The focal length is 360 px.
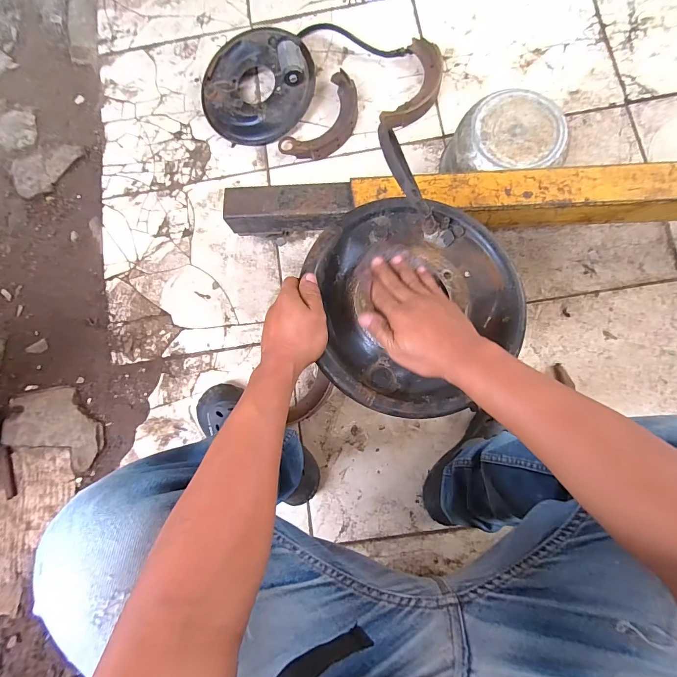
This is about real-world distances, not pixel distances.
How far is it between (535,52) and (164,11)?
0.901 metres

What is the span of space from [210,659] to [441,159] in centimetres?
86.5

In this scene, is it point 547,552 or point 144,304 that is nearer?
point 547,552

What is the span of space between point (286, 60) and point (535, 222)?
0.617m

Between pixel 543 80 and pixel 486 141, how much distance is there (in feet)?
1.018

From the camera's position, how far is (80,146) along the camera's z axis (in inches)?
33.36

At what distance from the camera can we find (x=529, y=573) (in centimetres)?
32.8

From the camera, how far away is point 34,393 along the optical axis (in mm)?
773

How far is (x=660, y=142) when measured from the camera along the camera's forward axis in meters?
0.748

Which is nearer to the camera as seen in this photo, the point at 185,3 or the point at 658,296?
the point at 658,296

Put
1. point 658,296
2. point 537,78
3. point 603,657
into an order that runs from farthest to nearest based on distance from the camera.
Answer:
point 537,78, point 658,296, point 603,657

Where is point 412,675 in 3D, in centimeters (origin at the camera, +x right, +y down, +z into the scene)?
(6.3, 28.9, 30.7)

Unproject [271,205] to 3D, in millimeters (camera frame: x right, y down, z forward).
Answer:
(-116, -230, 620)

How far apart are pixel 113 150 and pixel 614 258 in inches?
44.98

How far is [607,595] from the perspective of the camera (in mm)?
295

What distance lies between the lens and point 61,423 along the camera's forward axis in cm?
73.8

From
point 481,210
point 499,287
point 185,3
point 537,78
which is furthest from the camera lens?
point 185,3

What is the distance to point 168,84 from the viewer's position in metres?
0.865

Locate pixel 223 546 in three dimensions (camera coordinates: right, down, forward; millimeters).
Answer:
(-77, 140, 240)

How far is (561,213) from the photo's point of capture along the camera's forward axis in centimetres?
59.4

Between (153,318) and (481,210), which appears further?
(153,318)

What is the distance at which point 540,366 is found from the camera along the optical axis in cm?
70.8

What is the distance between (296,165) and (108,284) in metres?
0.503
